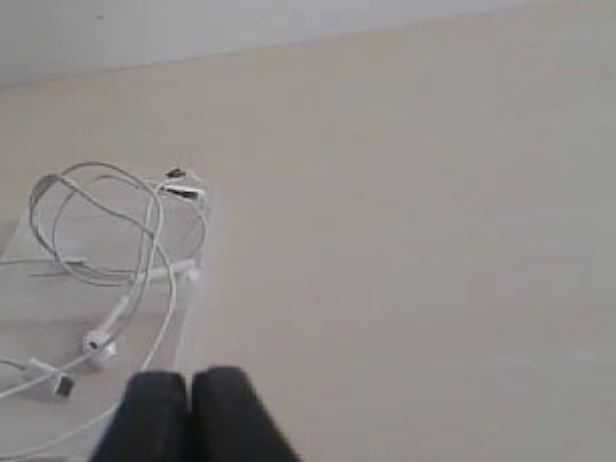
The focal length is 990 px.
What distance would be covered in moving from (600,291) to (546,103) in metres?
0.171

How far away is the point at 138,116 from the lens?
64.0 cm

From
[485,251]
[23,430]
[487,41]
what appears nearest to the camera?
[23,430]

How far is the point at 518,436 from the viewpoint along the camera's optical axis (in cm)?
38.5

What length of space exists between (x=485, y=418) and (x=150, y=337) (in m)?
0.148

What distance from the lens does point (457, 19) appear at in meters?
0.701

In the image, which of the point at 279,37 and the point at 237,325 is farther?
the point at 279,37

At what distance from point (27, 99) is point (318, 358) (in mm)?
357

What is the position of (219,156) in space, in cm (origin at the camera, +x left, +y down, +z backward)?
(5.2, -4.4, -58.1)

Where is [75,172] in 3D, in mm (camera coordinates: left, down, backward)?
(139, -35, -585)

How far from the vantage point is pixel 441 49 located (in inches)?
26.19

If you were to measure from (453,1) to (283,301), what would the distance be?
0.314 metres

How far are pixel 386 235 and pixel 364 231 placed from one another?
1.1cm

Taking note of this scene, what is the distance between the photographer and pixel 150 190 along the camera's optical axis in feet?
1.786

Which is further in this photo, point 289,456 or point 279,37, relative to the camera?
point 279,37

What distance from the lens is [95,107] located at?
657 mm

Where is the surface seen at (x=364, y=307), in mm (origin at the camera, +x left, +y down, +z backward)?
(-25, 34, -453)

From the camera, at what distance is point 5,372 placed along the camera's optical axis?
439mm

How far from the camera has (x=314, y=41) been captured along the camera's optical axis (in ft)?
2.291

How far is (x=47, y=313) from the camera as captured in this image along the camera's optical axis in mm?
471

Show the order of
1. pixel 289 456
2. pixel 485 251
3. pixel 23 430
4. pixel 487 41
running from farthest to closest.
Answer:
pixel 487 41 > pixel 485 251 > pixel 23 430 > pixel 289 456

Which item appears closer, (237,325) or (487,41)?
(237,325)

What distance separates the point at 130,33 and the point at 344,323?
331 millimetres
